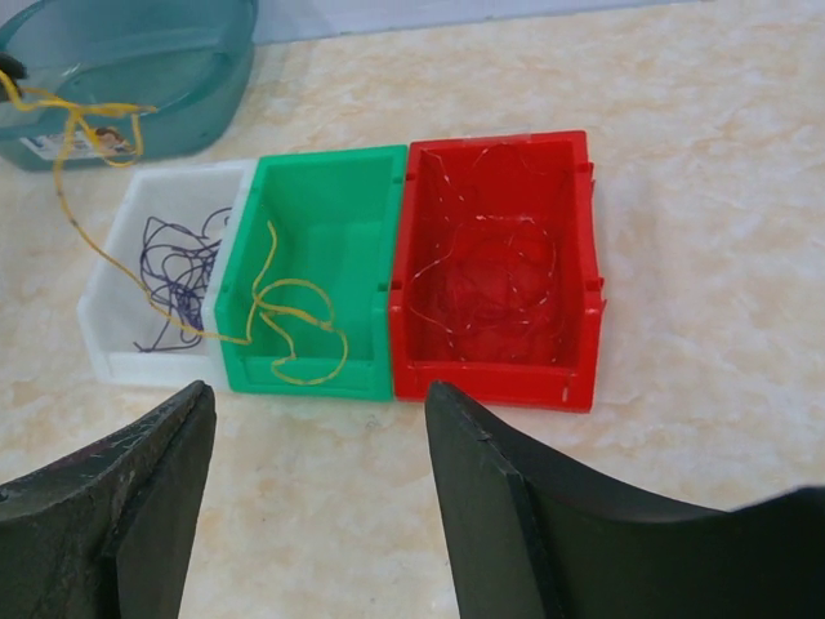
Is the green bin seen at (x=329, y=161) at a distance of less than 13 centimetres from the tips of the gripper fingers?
No.
